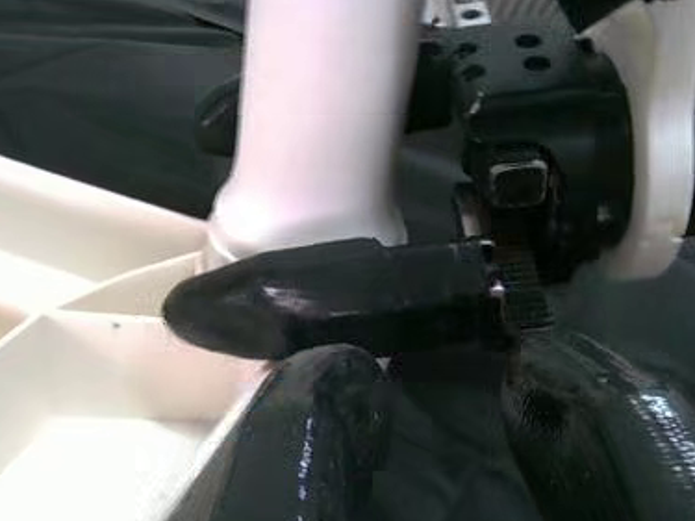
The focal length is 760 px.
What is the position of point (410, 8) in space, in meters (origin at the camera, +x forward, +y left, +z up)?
(0.162, -0.013, 0.053)

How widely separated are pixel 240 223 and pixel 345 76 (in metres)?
0.042

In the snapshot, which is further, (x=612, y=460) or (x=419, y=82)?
(x=419, y=82)

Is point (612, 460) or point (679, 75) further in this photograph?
point (679, 75)

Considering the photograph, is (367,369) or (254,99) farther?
(254,99)

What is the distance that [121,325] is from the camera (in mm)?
176

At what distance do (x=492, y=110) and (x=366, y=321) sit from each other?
0.052 meters

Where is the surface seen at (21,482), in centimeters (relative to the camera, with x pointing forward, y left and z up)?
(15.7, 7.0, -4.8)

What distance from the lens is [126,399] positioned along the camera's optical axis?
0.581 feet

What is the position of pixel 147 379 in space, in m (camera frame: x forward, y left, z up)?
(0.177, 0.048, -0.029)

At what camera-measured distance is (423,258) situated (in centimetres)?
15.5

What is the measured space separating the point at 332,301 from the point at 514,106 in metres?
0.056

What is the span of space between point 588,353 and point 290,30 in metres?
0.106

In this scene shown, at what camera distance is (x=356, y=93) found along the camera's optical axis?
0.165 m

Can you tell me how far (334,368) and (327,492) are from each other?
2.0 centimetres

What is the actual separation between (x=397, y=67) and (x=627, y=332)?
0.161 meters

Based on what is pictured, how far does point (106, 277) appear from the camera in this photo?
195mm

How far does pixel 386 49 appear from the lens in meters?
0.163

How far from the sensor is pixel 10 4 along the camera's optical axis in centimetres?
42.6

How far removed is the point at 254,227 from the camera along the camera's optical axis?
17.5 cm

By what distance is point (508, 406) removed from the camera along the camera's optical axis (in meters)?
0.096
